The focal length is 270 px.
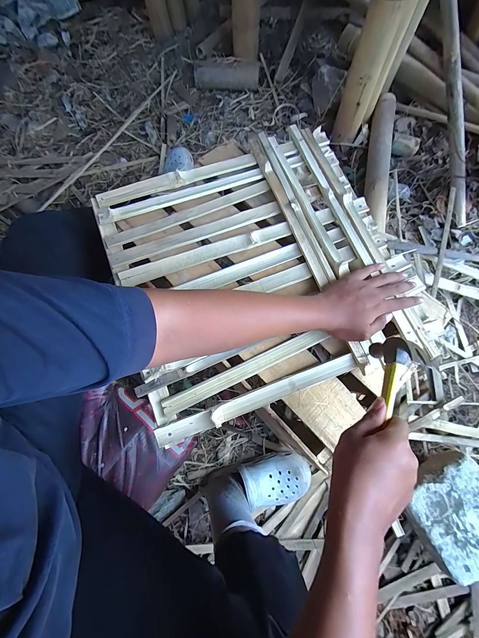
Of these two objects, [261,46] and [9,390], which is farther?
[261,46]

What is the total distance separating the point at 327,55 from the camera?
113.0cm

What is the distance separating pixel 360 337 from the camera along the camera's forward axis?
1.415 feet

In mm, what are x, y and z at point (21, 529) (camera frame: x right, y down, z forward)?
(-179, 173, 220)

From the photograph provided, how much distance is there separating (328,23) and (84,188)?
4.195 ft

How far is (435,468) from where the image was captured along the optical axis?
653 mm

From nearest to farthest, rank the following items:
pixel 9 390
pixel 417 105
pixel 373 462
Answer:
pixel 9 390
pixel 373 462
pixel 417 105

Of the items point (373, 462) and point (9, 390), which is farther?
point (373, 462)

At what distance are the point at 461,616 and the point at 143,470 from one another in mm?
801

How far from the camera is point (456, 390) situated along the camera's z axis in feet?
2.542

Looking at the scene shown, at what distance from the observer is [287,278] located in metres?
0.491

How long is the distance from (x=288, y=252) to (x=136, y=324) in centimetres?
34.3

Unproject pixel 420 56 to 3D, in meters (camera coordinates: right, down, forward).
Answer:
(0.640, -0.926, 0.946)

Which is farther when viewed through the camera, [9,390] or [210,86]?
[210,86]

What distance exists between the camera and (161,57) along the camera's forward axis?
114.4 cm

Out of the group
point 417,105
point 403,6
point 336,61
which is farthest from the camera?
point 336,61

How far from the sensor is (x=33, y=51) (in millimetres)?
1108

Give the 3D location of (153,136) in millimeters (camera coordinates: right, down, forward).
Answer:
(-328, -695, 1023)

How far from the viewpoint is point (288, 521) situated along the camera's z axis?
0.677 metres

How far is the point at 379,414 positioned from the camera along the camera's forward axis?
323mm

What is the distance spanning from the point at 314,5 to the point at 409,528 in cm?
193.5

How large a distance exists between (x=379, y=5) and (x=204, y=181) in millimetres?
673

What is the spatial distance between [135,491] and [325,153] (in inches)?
30.66
